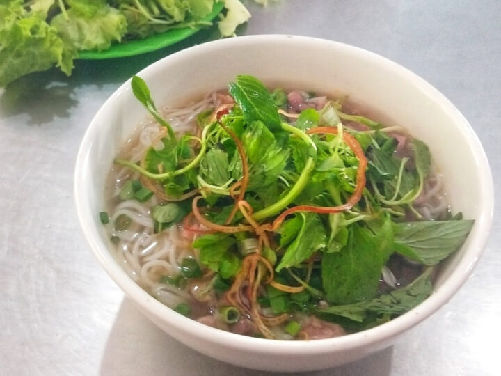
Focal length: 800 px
### Is the bowl rim at (279, 344)'s width bigger than 8.8 cm?
yes

